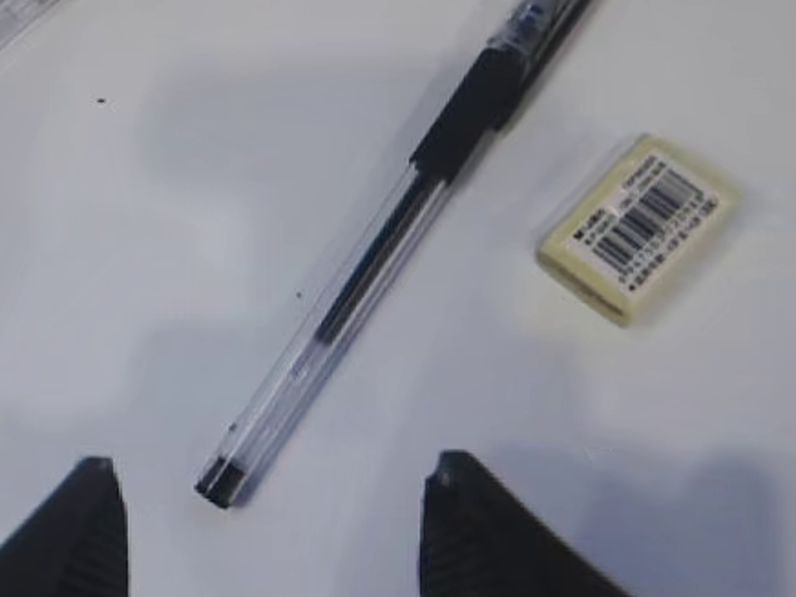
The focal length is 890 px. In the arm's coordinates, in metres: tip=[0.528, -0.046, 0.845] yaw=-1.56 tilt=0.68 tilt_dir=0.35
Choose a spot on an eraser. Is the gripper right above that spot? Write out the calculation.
Eraser: at (636, 225)
Going straight down, the gripper lands at: (343, 479)
Gap right in the picture ≈ 0.059 m
Gap up in the picture ≈ 0.046 m
Picture right, in the arm's axes = (cos(yaw), sin(yaw)) = (cos(-1.56), sin(-1.56)) = (0.011, -1.000)
Picture up, in the arm's axes = (-sin(yaw), cos(yaw)) = (1.000, 0.011)
Move = gap right × picture right + gap up × picture up = 0.059 × (0.011, -1.000) + 0.046 × (1.000, 0.011) = (0.047, -0.058) m
Target = tip + move = (0.528, -0.046) + (0.047, -0.058) = (0.575, -0.104) m
Distance to move = √(0.047² + (-0.058)²) = 0.075 m
Lined up (within 0.02 m)? 0.075 ≥ 0.02, so no
